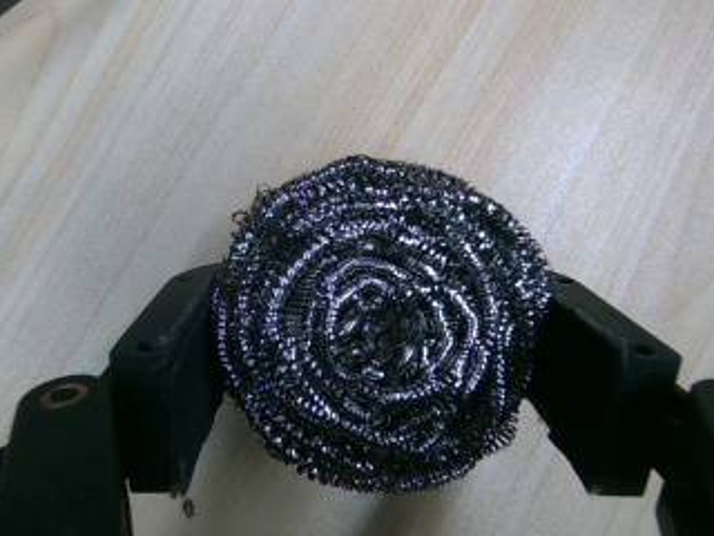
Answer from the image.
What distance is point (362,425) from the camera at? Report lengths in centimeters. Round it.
Around 8 centimetres.

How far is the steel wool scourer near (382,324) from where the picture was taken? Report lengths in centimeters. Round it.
Around 8 centimetres.

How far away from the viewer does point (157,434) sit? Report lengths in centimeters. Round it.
Around 7 centimetres.

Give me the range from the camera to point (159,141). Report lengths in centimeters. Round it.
Around 11 centimetres.

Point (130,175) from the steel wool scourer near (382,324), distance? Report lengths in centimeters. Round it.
Around 7 centimetres.

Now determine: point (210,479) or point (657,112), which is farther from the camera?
Point (657,112).

